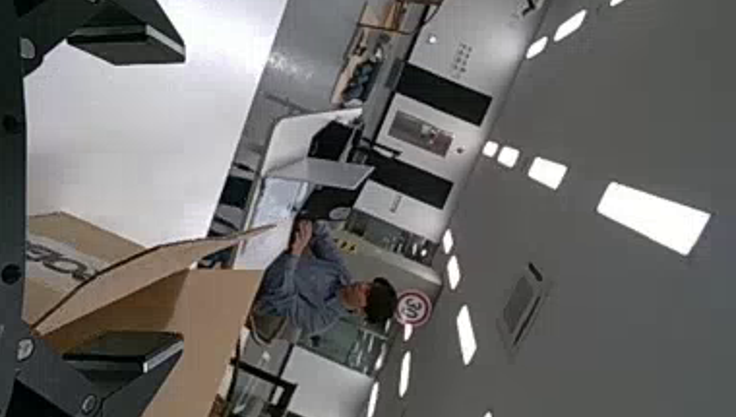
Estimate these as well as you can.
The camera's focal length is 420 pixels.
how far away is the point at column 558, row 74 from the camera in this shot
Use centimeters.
593.7 centimeters, roughly.
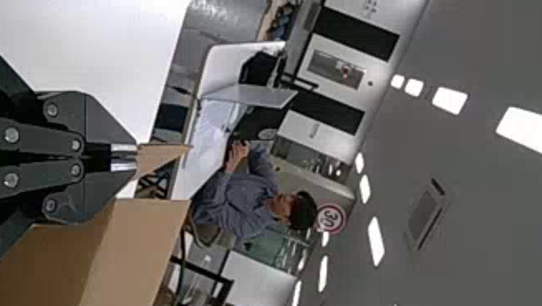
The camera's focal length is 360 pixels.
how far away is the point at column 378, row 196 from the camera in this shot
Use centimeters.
629.7 centimeters, roughly.
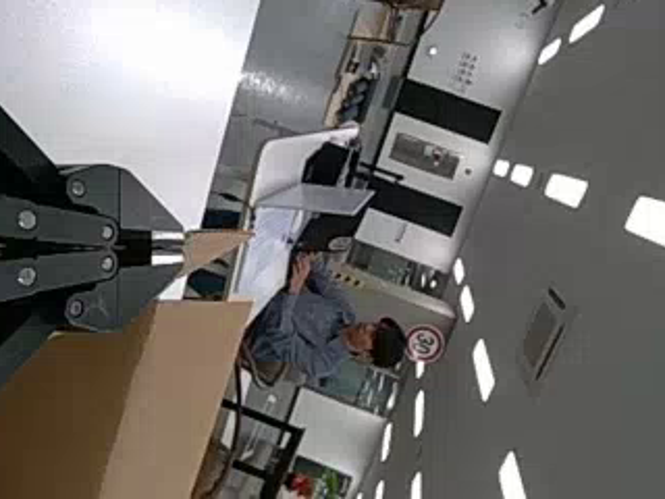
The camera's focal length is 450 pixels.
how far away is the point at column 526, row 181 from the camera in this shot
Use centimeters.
629.7 centimeters, roughly.
